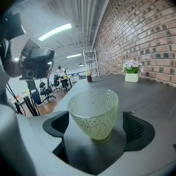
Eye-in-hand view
distance between the cup at (92, 113) and point (68, 130) (cm) = 10.3
measured depth of the cup at (92, 113) (cm) = 10.1
sensor-to-point (53, 61) distance (cm) = 14.0
